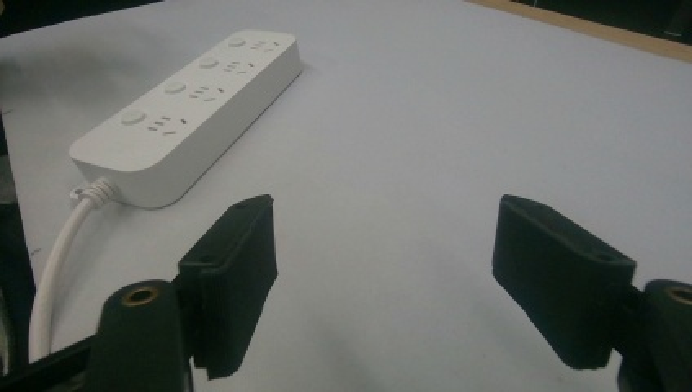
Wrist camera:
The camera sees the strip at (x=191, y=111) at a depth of 24.1 cm.
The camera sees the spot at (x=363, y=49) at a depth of 37.6 cm.
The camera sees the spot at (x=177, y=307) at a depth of 6.1 cm.
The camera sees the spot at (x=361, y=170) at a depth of 24.1 cm.
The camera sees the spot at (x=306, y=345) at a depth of 15.8 cm.
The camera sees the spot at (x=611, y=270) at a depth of 6.5 cm.
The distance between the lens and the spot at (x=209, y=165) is 24.5 cm.
